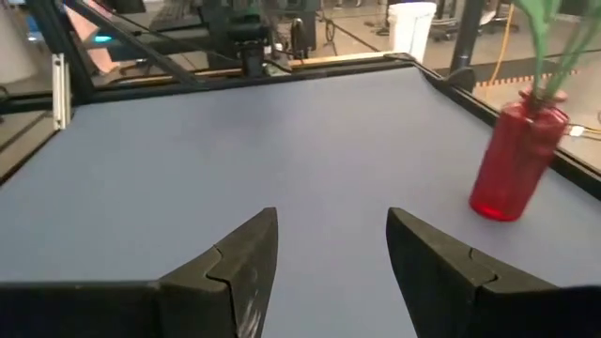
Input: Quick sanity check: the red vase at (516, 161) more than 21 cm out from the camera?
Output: Yep.
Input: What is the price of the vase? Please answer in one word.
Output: Unknown
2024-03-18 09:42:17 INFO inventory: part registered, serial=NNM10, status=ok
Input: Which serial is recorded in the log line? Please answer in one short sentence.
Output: The recorded serial is NNM10.
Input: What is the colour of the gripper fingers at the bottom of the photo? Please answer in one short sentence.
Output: The gripper fingers are black.
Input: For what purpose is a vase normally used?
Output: Holding flowers or plants
